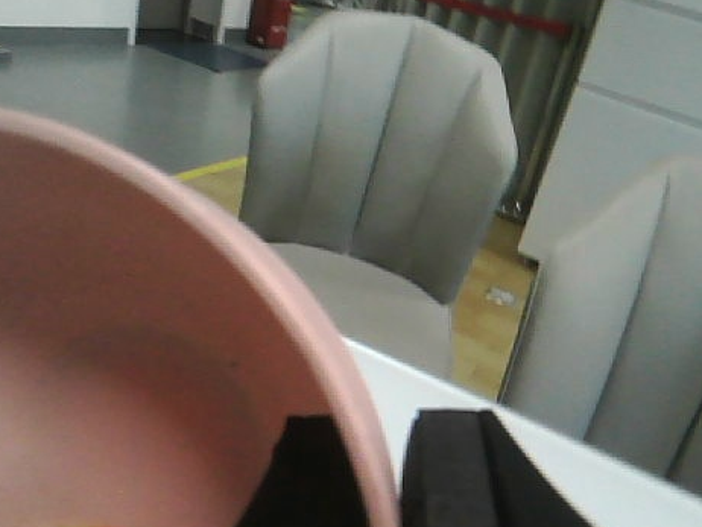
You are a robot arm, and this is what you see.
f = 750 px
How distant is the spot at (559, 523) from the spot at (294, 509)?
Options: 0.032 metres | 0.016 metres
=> 0.032 metres
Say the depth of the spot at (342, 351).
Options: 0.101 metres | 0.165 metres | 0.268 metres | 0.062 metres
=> 0.101 metres
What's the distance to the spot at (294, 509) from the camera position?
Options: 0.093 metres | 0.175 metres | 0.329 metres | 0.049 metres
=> 0.093 metres
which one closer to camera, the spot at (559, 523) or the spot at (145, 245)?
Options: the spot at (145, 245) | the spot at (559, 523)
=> the spot at (559, 523)
